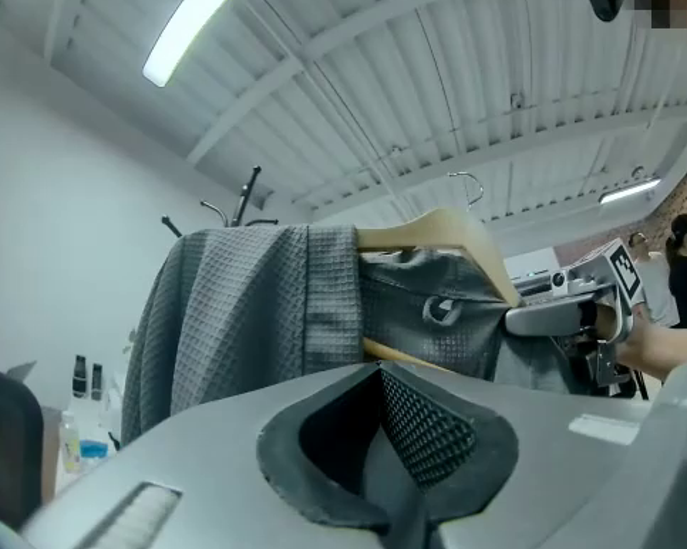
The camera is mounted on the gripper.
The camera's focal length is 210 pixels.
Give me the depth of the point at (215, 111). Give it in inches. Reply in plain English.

Looking through the camera, the point at (215, 111) is about 52.9 inches away.

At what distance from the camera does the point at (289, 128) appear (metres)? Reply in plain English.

The depth of the point at (289, 128) is 1.545 metres.

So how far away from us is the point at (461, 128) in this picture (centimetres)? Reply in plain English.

The estimated depth of the point at (461, 128) from the camera is 140.3 centimetres.

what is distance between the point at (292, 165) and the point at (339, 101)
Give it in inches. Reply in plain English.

distance from the point at (292, 165) to the point at (339, 101) is roughly 32.5 inches

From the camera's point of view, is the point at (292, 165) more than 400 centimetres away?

no

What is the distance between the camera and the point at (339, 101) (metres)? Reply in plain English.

The distance between the lens and the point at (339, 101) is 1.293 metres.

